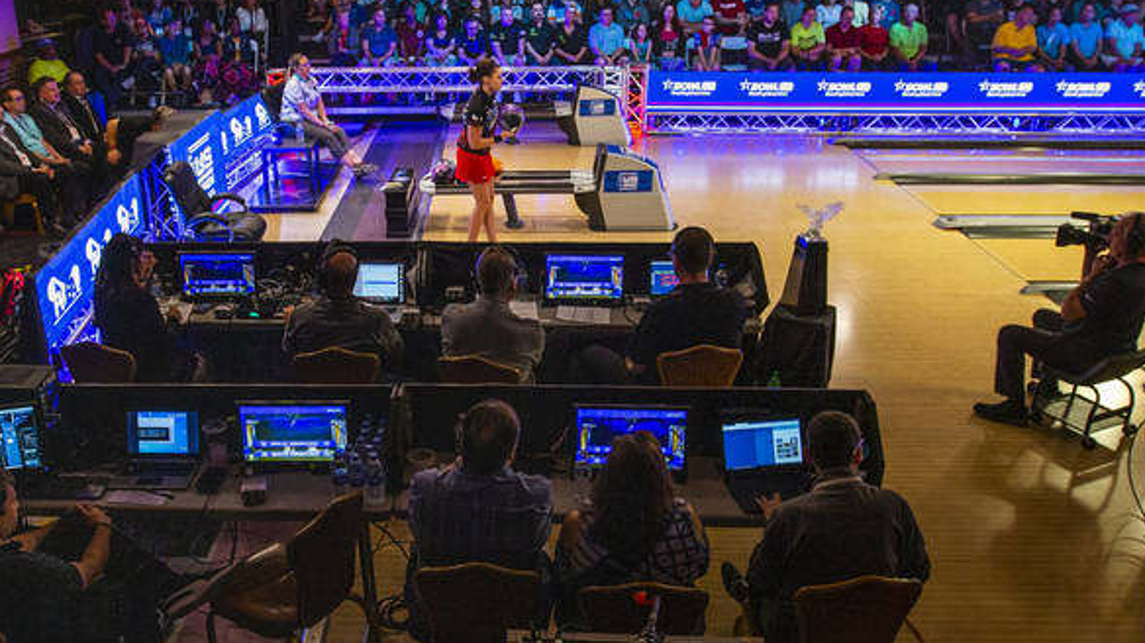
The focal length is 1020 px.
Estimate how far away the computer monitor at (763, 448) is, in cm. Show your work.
Edges: (722, 447), (803, 441)
Physical span ≈ 37.0 cm
Span in the image = √((803 − 722)² + (447 − 441)²) = 81 px
Distance from the camera = focal length × physical span ÷ span in the image = 1020 × 37.0 ÷ 81 = 465.9 cm
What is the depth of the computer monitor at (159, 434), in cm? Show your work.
Edges: (126, 433), (200, 433)
Physical span ≈ 34.6 cm
Span in the image = 200 − 126 = 74 px
Distance from the camera = focal length × physical span ÷ span in the image = 1020 × 34.6 ÷ 74 = 476.9 cm
